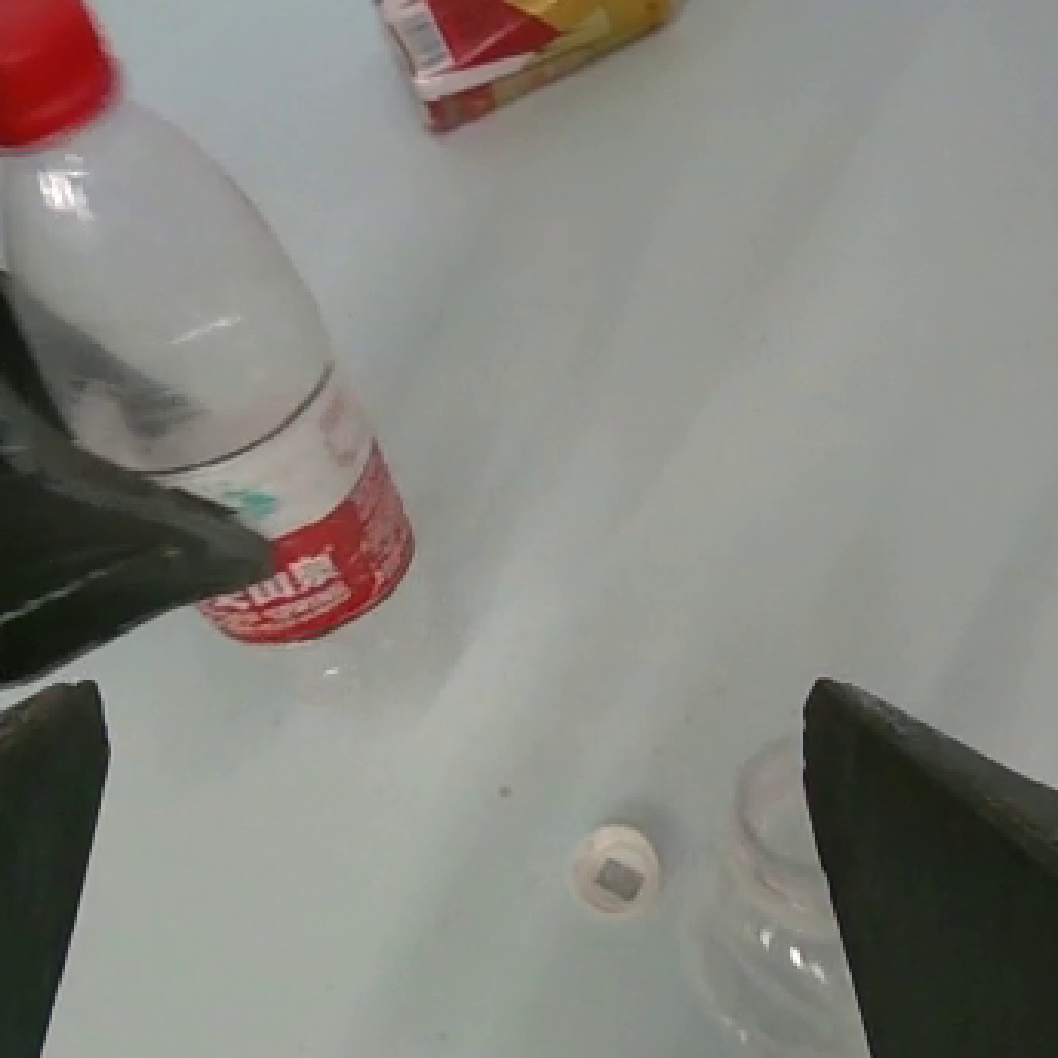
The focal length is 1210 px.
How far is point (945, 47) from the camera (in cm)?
54.4
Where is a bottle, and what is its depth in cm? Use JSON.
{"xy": [170, 315], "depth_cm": 29.1}
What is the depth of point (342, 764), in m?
0.471
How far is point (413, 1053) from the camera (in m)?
0.407
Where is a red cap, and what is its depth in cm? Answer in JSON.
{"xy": [26, 53], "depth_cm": 23.4}
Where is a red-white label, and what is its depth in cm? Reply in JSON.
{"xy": [312, 487], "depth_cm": 34.4}
